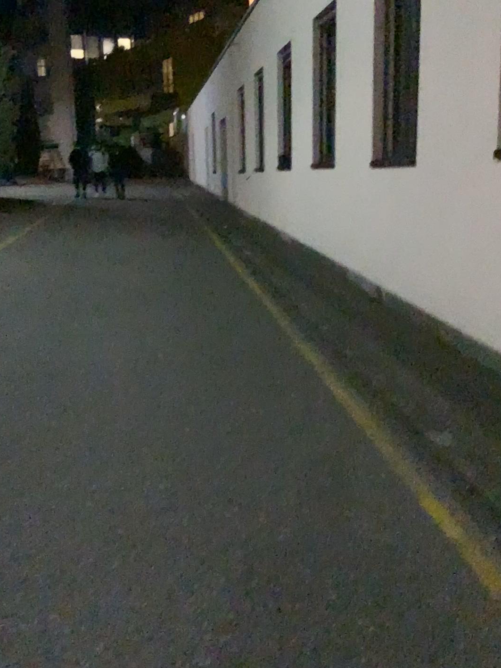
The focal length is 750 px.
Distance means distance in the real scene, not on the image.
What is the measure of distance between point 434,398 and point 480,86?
6.22 ft

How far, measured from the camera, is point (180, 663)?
6.96 ft

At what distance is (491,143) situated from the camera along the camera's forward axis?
4.50m

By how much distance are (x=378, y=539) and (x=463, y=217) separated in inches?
105

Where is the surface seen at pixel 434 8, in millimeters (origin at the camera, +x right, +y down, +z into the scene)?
(1221, -2152, 4933)

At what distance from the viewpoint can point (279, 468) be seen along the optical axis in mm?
3448

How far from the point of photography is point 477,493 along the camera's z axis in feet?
10.6

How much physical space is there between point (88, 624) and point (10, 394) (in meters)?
2.32

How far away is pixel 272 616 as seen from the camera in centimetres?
234

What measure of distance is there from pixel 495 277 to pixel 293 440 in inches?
64.8

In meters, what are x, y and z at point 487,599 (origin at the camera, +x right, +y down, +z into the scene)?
(0.78, 0.87, 2.49)

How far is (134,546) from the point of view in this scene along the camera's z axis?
2732mm

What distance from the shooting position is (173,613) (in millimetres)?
2346

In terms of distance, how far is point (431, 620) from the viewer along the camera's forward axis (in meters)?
2.36

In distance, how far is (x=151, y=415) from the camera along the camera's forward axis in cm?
407

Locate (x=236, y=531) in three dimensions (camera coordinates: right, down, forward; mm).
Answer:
(-52, 747, 2859)
